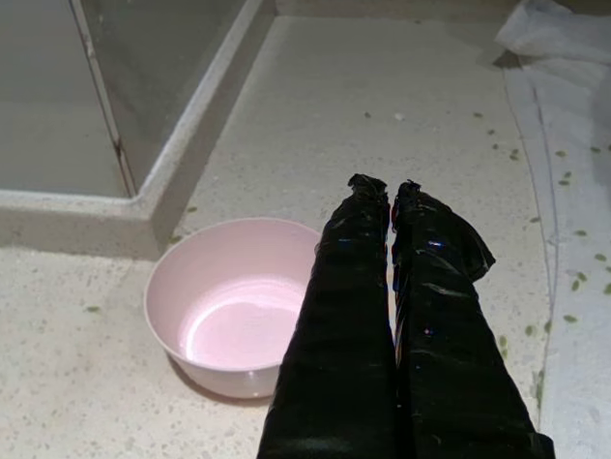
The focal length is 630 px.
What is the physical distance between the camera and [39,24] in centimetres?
36.5

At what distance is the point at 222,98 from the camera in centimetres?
58.4

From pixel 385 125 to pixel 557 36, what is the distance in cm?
20.6

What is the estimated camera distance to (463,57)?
0.664 m

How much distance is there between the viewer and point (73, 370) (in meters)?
0.389

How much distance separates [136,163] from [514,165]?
308 millimetres

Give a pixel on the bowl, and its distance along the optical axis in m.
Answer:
(225, 308), 0.419 m

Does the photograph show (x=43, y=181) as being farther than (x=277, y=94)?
No

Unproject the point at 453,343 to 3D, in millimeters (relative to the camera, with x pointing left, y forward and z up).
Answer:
(-23, 94, -17)

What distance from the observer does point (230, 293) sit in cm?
42.5

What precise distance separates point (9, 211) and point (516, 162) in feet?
1.312

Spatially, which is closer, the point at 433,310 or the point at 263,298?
the point at 433,310

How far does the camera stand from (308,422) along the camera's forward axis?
8.1 centimetres

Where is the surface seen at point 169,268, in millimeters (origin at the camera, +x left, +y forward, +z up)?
(86, 399, -25)

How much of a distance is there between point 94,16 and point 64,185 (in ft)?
0.406

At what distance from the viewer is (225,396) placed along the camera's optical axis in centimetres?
37.2

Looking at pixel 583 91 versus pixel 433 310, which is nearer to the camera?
pixel 433 310

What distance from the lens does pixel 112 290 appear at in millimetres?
434
